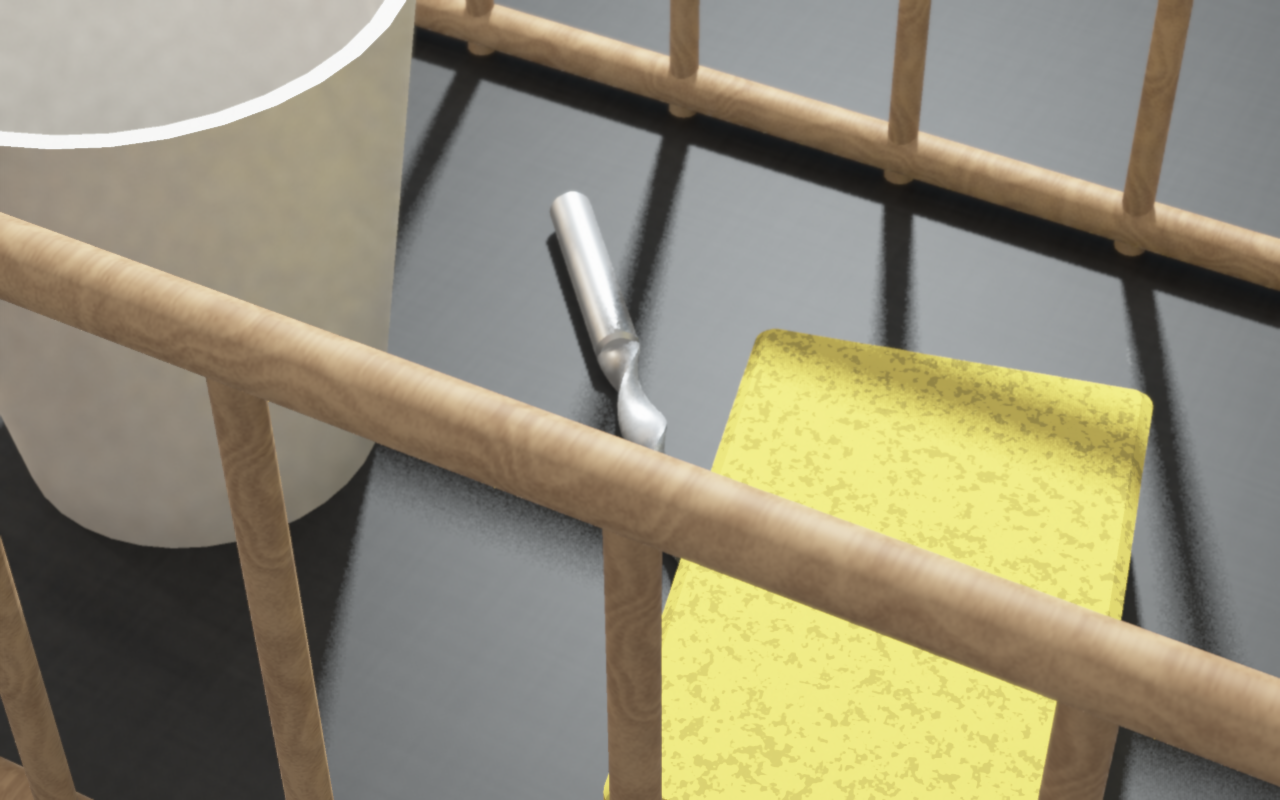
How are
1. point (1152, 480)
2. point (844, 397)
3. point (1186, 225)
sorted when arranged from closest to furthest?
point (844, 397) → point (1152, 480) → point (1186, 225)

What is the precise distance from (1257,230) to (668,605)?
0.171 m

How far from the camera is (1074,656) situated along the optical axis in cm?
20.8

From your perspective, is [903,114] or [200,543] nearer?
[200,543]

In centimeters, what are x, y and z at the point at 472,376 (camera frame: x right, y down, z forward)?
(-3.1, -0.4, 42.1)

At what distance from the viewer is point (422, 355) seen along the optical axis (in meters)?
0.425

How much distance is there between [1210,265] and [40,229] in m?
0.252

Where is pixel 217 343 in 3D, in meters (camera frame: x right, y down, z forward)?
(-0.044, -0.006, 0.240)

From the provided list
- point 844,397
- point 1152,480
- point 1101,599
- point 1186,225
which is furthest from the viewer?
point 1186,225

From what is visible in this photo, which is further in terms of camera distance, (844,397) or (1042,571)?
(844,397)

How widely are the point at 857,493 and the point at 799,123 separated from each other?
0.412 feet

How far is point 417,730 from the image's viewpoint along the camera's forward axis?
0.362m

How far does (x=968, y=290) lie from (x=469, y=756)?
141 mm

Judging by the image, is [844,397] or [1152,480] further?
[1152,480]

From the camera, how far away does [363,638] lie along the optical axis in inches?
14.80

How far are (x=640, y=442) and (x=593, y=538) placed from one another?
2.1cm

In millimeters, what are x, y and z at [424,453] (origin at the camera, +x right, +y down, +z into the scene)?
(-22, 5, 233)

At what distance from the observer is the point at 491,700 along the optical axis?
36.6 centimetres

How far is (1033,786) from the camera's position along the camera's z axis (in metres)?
0.316

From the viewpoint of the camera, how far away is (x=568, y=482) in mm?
226

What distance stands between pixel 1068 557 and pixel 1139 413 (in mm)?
35

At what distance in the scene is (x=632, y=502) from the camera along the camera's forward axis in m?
0.223

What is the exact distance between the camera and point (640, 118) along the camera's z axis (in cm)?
47.6
